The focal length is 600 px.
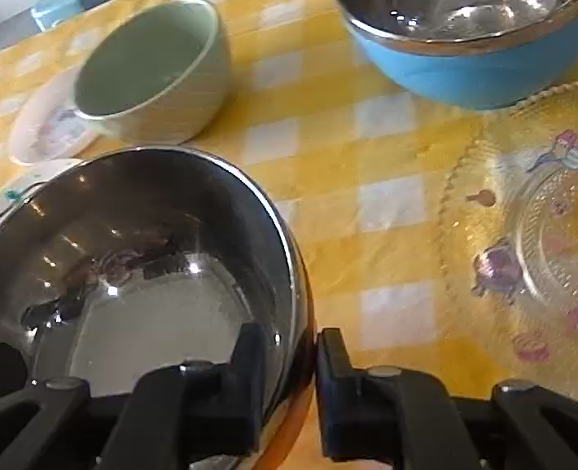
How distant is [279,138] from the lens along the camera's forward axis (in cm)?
32.2

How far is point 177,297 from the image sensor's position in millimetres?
188

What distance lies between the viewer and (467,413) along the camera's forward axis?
0.285ft

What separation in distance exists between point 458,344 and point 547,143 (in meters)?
0.101

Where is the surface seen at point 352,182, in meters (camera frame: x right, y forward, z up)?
(0.030, 0.288, 0.025)

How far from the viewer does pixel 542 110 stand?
0.264m

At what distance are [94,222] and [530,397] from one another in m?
0.149

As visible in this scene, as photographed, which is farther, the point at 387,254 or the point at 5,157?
the point at 5,157

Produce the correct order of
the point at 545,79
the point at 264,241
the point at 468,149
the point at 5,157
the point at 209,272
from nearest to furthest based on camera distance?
the point at 264,241 < the point at 209,272 < the point at 545,79 < the point at 468,149 < the point at 5,157

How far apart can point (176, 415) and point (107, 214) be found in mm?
122

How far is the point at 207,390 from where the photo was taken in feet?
0.315

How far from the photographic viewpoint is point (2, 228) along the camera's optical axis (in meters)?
0.185

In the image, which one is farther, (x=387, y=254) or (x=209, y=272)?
(x=387, y=254)

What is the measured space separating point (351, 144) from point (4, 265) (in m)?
0.178

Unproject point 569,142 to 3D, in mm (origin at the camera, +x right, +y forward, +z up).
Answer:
(125, 250, 40)

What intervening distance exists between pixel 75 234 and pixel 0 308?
1.42 inches

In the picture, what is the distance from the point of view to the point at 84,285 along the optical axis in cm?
19.7

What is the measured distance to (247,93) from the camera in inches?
13.88

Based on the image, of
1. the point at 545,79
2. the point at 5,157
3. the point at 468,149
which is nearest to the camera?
the point at 545,79

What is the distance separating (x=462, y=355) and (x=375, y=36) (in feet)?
0.423

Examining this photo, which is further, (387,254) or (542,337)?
(387,254)

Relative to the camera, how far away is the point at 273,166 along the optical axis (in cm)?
31.2

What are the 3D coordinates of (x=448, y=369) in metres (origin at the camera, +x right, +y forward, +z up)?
(0.060, 0.222, -0.051)
